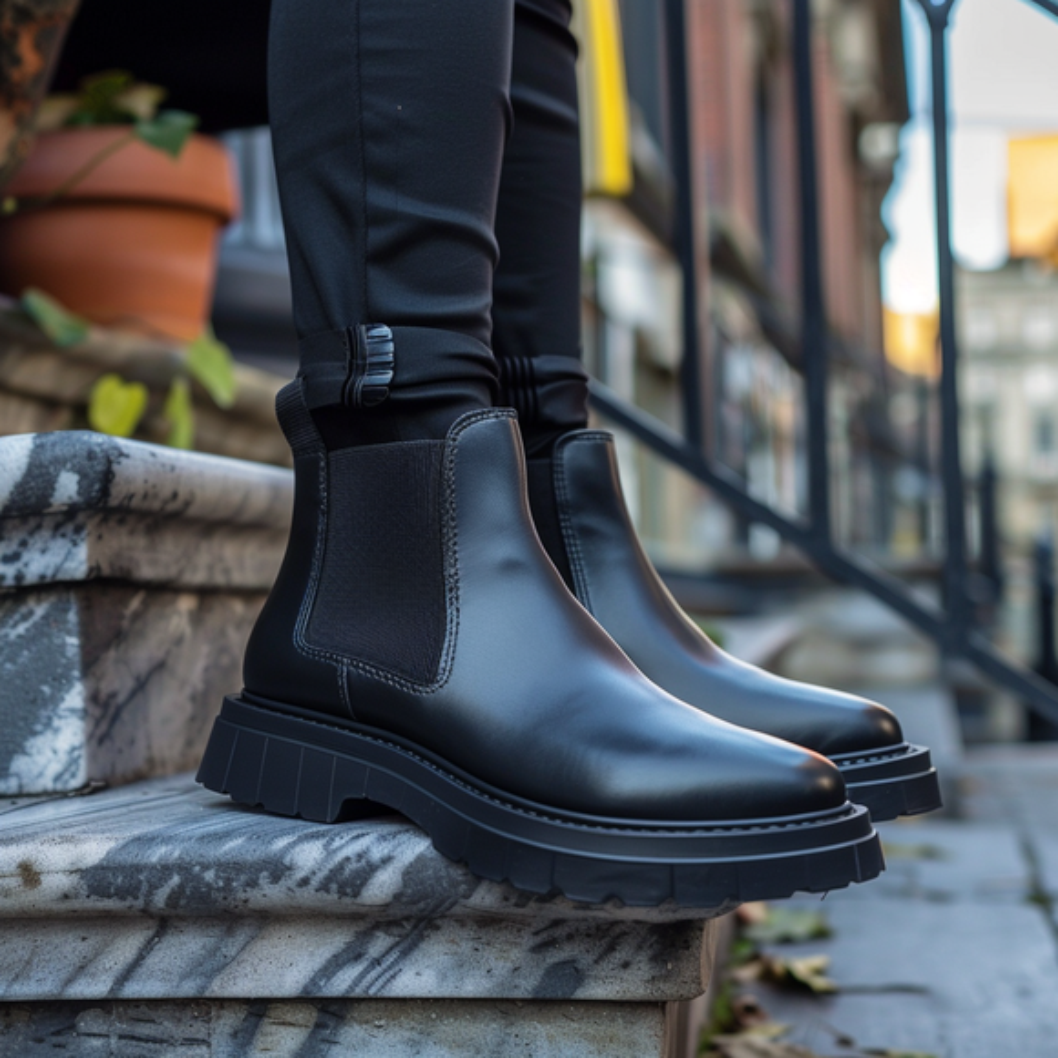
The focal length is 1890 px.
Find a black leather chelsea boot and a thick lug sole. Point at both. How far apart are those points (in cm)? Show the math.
Black leather chelsea boot: at (500, 701), depth ≈ 76.1 cm
Thick lug sole: at (526, 829), depth ≈ 72.9 cm
Gap in the image plane ≈ 4.8 cm
Depth gap = 76.1 - 72.9 = 3.2 cm
Straight-line distance = √(gap in the image plane² + depth gap²) = √(4.8² + 3.2²) = 5.8 cm
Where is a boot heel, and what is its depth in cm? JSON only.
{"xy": [285, 776], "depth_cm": 80.9}
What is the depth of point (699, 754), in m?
0.735
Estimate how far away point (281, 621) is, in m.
0.843
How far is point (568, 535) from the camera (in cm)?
89.4
